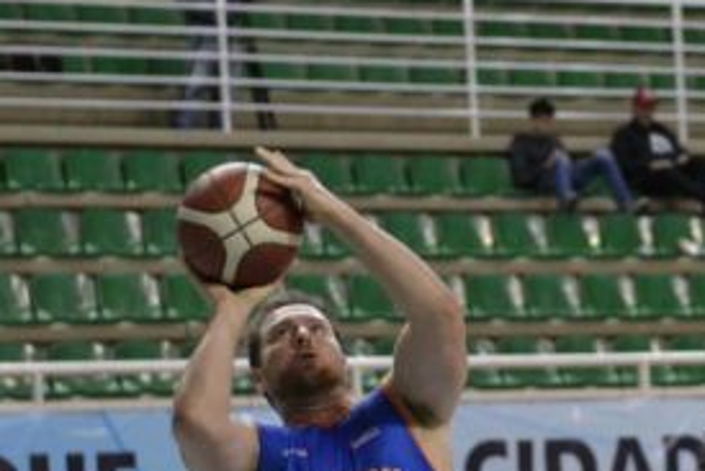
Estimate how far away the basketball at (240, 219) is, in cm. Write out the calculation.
Opposite edges: (239, 161), (239, 292)
Actual size: about 30.5 cm
Size in the image = 292 - 161 = 131 px
Focal length: about 2850 px
Depth = focal length * actual size / size in the image = 2850 * 30.5 / 131 = 663.5 cm
